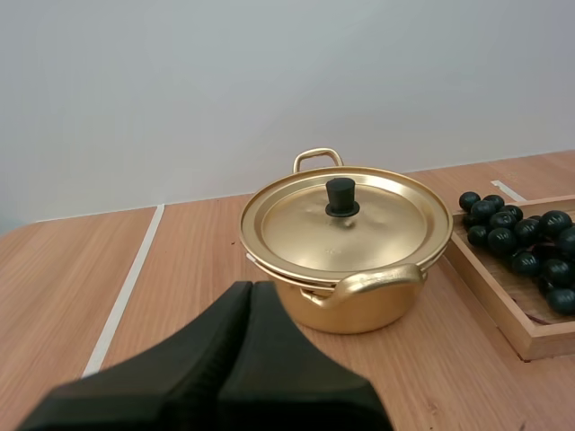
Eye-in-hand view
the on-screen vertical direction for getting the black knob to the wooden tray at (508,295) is down
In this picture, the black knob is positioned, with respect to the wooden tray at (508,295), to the left.
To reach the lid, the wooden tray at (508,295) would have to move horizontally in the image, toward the left.
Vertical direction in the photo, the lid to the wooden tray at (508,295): down.
